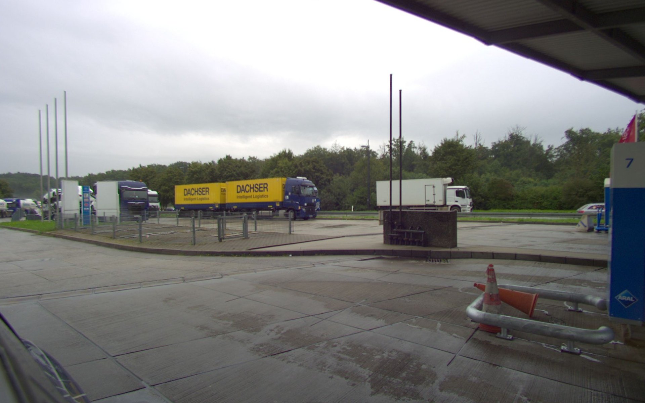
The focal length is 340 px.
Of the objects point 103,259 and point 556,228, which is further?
point 556,228

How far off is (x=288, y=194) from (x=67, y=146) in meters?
17.6

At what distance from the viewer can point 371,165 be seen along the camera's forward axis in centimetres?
4842

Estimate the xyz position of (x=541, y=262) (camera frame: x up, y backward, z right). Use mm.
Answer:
(-1429, -7923, 5284)

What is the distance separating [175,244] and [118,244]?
250 cm

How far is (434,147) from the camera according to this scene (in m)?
45.7

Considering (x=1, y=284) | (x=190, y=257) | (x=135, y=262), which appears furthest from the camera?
(x=190, y=257)

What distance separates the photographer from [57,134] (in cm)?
2689

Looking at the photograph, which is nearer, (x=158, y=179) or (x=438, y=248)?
(x=438, y=248)

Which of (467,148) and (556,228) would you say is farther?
(467,148)

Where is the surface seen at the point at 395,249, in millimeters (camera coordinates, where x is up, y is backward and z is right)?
(-1387, -9730, 2275)

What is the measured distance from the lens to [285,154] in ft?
186

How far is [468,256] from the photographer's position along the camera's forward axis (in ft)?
29.0

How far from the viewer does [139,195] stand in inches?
1184

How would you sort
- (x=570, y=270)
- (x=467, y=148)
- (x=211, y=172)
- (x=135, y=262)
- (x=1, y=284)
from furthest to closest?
(x=211, y=172), (x=467, y=148), (x=135, y=262), (x=570, y=270), (x=1, y=284)

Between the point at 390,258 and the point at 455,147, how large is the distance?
39199mm

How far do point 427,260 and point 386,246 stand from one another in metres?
1.53

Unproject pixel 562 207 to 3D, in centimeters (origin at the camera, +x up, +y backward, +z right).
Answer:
(-73, -3767, 2749)

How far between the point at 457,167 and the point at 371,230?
2738 centimetres

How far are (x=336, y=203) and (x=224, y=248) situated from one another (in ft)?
142

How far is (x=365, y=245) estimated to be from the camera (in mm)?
10429

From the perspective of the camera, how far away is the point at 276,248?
10.2 meters

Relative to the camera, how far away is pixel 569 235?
14873mm
